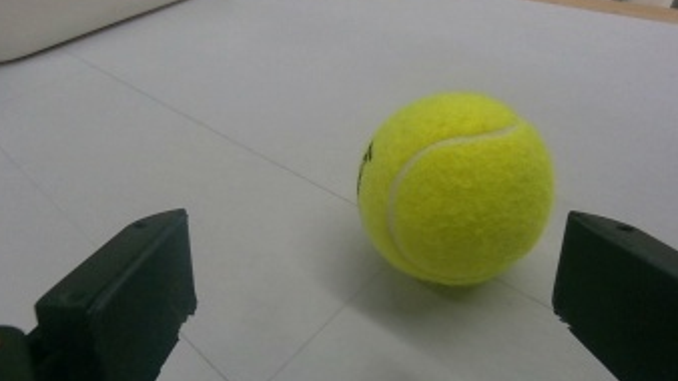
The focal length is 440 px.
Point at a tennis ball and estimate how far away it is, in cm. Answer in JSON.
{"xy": [456, 185], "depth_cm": 12.6}
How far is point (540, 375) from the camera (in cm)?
13.8
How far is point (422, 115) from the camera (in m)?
0.137
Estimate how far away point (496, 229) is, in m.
0.129
